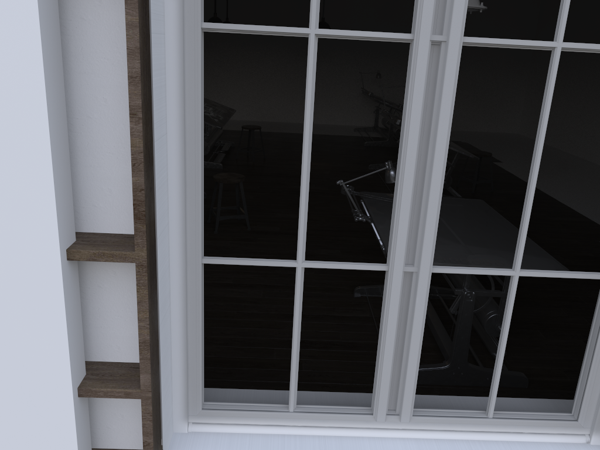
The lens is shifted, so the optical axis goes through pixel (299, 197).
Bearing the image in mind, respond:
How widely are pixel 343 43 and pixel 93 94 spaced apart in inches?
441

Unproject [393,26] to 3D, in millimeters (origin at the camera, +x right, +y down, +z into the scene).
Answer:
(2139, -3919, 11877)

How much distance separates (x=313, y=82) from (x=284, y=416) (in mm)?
1040

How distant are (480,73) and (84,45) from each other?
12.2m

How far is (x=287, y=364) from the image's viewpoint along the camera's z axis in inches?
119

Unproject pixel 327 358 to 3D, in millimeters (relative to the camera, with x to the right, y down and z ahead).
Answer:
(164, 963, 3114)

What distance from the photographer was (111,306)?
5.07ft

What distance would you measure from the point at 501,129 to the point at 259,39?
6203 mm

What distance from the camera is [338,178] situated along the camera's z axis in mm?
7396

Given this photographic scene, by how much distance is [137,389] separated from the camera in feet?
4.86

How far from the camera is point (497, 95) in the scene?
12.4 metres

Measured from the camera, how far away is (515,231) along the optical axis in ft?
10.4

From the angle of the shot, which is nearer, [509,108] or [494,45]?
[494,45]

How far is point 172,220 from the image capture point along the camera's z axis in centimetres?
144

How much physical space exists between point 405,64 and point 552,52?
1123 centimetres

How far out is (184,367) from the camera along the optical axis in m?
1.57

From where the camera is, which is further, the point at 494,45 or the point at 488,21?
the point at 488,21

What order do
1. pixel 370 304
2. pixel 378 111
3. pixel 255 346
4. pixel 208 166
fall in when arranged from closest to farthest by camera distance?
pixel 255 346 < pixel 370 304 < pixel 208 166 < pixel 378 111

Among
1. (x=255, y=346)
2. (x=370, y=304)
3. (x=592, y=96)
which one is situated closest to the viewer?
(x=255, y=346)

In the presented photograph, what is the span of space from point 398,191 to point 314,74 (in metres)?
0.40

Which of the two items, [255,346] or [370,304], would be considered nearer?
[255,346]

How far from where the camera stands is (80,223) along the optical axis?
1470 millimetres

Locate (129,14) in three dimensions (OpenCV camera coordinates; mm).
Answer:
(-392, -420, 1192)
